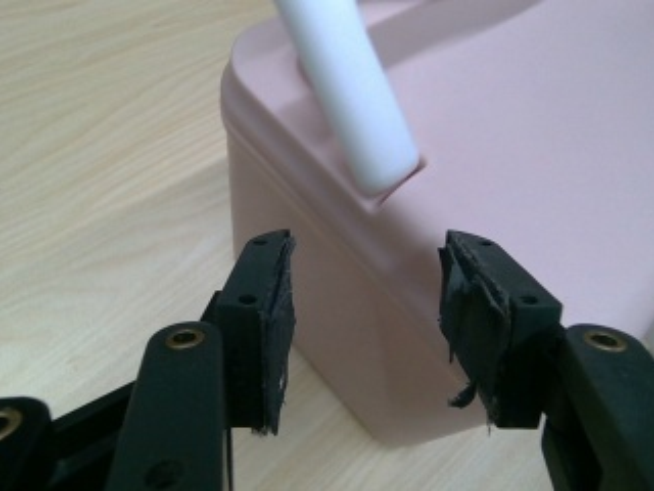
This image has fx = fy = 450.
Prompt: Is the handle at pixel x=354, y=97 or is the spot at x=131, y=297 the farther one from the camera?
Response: The spot at x=131, y=297.

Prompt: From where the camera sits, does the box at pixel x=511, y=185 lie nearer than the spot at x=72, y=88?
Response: Yes.

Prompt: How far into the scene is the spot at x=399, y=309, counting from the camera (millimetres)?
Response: 136 mm.

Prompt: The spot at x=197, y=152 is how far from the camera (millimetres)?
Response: 306 mm.

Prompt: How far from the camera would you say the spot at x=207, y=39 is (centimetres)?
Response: 37.0 cm.

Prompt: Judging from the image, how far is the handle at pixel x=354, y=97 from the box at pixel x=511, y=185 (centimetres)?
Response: 5.8 cm.

